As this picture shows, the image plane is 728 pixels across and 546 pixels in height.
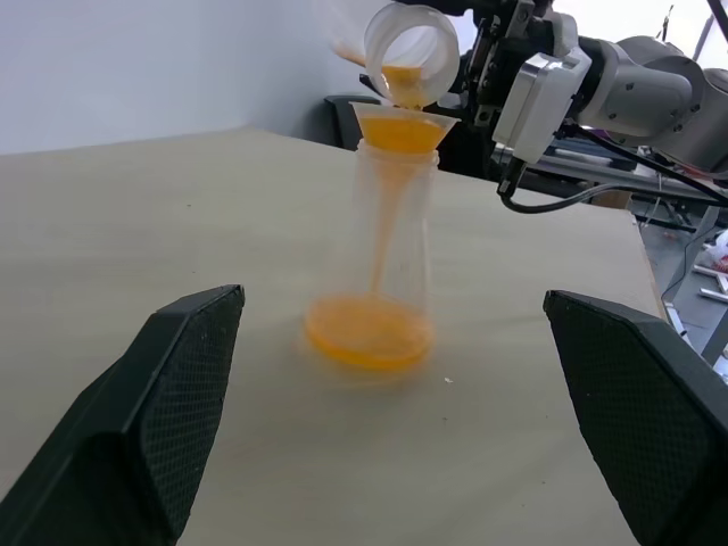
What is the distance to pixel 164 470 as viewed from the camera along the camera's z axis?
0.063 meters

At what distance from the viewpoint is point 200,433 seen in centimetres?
7.6

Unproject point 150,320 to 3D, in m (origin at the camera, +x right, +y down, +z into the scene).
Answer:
(-0.036, 0.008, 0.075)

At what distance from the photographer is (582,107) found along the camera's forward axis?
0.913ft

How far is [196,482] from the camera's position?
2.94 inches

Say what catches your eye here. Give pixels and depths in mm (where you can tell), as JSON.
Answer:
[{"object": "bottle", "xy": [393, 245]}, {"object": "funnel", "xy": [405, 126], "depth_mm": 215}]

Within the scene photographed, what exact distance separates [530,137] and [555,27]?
66 mm

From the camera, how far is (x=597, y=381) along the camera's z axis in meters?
0.080

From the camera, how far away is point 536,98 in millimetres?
214

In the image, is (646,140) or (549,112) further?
(646,140)

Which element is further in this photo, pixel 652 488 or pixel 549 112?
pixel 549 112

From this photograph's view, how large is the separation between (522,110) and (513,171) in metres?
0.041

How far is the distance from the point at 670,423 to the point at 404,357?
23.2 centimetres

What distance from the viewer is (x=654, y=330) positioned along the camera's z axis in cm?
7.2

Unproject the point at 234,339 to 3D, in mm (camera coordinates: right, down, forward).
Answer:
(-29, 15, 100)

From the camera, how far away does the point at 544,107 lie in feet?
0.714

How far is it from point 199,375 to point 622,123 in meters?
0.314

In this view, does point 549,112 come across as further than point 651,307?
No
